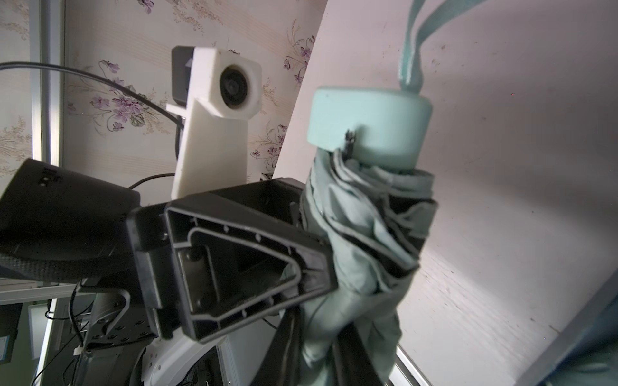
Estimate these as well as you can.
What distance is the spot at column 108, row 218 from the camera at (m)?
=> approx. 0.141 m
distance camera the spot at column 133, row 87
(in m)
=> approx. 0.391 m
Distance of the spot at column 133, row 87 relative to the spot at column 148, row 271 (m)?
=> approx. 0.436 m
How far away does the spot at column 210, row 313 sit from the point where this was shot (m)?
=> approx. 0.099 m
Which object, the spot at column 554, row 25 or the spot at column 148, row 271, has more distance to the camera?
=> the spot at column 554, row 25
